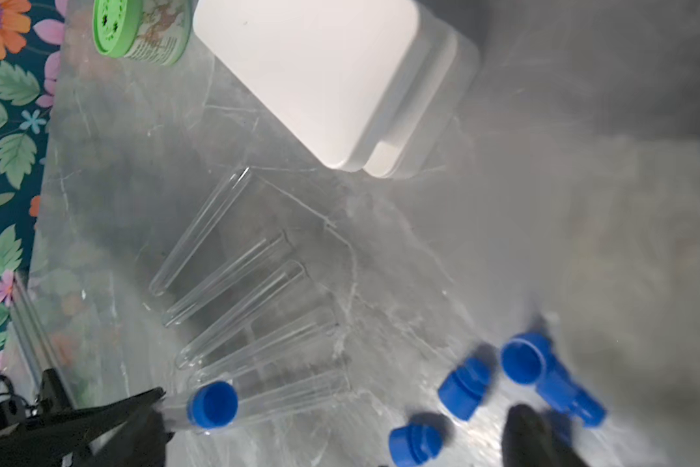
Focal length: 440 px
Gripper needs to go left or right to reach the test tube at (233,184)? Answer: Left.
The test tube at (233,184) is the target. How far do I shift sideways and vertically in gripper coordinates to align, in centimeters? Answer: 6 cm to the left / 5 cm down.
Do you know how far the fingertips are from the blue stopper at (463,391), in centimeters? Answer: 10 cm.
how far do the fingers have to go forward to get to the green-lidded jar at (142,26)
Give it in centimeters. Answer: 28 cm.
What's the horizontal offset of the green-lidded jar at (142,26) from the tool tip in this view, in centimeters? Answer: 14 cm to the left.
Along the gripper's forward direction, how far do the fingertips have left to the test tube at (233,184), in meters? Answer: 0.21 m.
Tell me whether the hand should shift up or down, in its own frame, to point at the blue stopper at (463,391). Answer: Down.
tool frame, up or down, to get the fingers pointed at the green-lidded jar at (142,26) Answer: Up.
